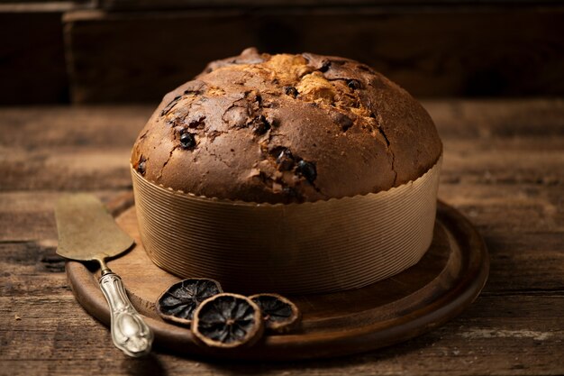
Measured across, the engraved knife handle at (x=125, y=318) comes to 0.019 m.
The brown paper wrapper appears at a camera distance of 0.721 m.
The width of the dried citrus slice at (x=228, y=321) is 0.045 m.
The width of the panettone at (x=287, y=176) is 0.208 m.
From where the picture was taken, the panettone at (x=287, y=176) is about 0.713 m away.
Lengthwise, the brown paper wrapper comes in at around 0.198 m.
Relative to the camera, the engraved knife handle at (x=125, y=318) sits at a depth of 0.707 m.
